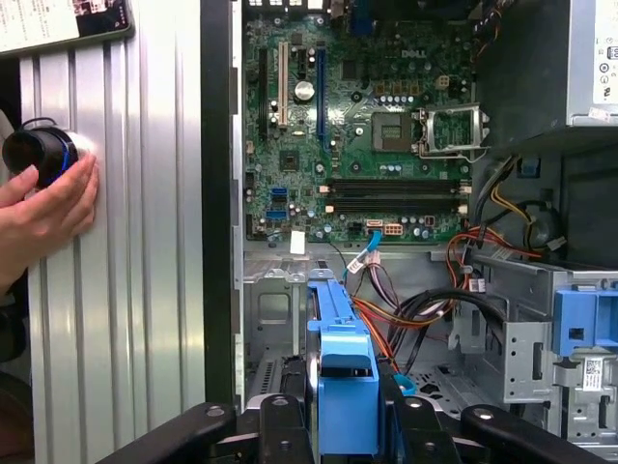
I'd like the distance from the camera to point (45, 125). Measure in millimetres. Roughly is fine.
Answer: The camera is 422 mm from point (45, 125).
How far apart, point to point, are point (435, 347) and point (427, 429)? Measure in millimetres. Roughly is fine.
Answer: The distance is about 376 mm.
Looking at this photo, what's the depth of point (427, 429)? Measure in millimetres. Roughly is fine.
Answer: The depth is 95 mm.
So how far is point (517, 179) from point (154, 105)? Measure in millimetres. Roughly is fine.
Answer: Roughly 416 mm.
